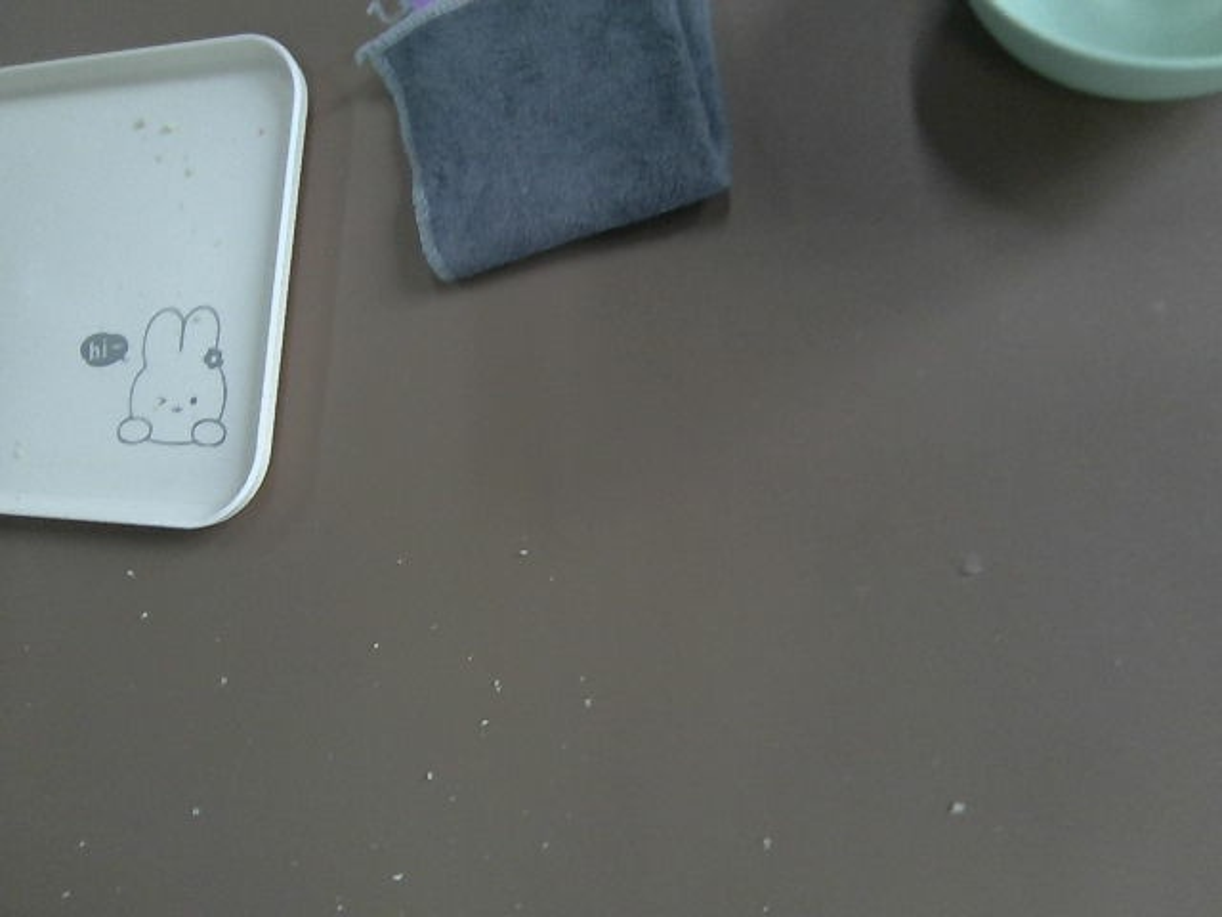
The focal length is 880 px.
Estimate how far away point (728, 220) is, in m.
0.328
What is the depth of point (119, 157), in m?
0.421
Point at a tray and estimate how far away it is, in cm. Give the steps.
Pixel: (149, 161)
Endpoints: (152, 48), (152, 524)
Size in pixels = 524 - 48 = 476 px
Actual size ≈ 22.4 cm
Depth = focal length · actual size / size in pixels = 880 · 22.4 / 476 = 41.4 cm
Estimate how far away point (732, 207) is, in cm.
32.8
